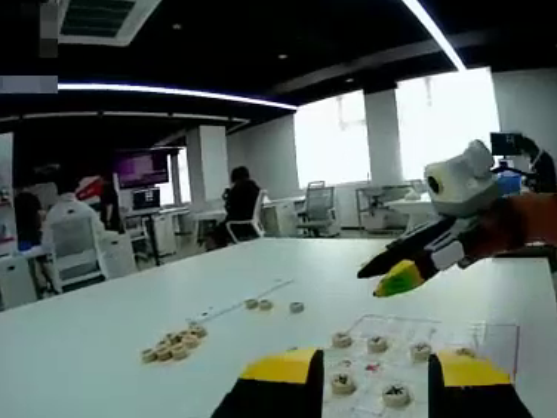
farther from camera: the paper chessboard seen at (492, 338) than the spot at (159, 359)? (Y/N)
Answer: N
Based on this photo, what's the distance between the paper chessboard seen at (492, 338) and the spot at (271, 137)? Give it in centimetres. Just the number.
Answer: 653.0
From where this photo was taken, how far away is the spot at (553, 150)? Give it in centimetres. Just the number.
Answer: 318.7
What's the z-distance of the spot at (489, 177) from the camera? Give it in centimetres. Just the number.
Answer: 28.4
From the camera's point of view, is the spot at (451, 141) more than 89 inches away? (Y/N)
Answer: Y
